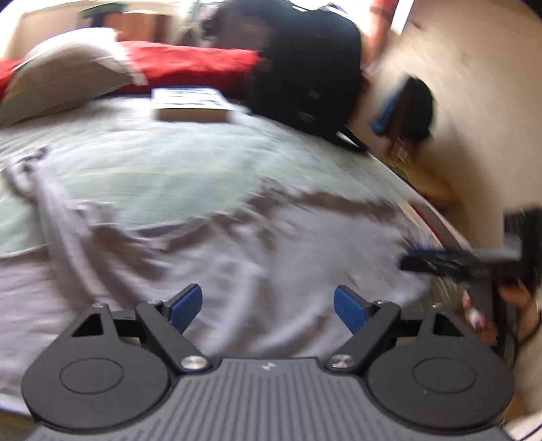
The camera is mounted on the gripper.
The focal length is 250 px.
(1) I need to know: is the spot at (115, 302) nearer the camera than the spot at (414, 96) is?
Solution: Yes
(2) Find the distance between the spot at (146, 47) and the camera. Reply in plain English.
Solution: The distance between the lens and the spot at (146, 47) is 72.0 cm.
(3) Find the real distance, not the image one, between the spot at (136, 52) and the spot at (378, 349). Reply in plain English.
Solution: Between the spot at (136, 52) and the spot at (378, 349), the distance is 107.0 cm.
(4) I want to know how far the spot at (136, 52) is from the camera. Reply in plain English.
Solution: The distance between the lens and the spot at (136, 52) is 68.1 cm.
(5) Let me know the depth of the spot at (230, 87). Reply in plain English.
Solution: The camera is separated from the spot at (230, 87) by 75.8 cm.
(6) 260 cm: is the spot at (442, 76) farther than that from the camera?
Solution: No
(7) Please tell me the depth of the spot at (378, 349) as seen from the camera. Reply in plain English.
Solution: Along the camera's viewing axis, the spot at (378, 349) is 6.7 cm out.
